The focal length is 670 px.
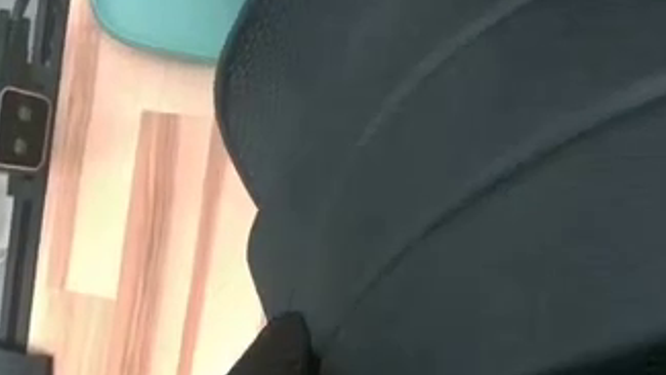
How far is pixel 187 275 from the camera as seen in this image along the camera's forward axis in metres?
0.364

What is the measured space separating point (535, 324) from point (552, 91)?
28 mm

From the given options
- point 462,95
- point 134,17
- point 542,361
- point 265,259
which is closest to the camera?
point 542,361

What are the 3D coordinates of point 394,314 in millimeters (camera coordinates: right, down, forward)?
(7, 15, 77)

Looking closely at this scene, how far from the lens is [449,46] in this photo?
0.309ft

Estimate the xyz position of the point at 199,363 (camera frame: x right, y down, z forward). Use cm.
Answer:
(-7.6, 10.0, 36.2)

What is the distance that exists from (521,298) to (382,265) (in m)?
0.019

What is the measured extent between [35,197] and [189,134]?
104mm

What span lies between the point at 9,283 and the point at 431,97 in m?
0.362

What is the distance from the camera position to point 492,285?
0.071 metres

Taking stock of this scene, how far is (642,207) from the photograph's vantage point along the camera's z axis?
69mm

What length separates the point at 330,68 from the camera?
0.372 ft

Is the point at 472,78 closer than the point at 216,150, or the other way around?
the point at 472,78

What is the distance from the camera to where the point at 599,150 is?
0.074 m

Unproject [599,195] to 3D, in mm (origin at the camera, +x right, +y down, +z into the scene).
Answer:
(27, 1, 71)

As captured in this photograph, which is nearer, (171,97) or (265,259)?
(265,259)

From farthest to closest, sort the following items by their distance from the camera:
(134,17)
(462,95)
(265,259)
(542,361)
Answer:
(134,17) > (265,259) > (462,95) > (542,361)

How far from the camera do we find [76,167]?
0.374m

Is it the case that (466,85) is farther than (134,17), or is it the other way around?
(134,17)

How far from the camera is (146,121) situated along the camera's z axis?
0.369m

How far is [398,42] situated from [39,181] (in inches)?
12.98

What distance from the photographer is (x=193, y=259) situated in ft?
1.195
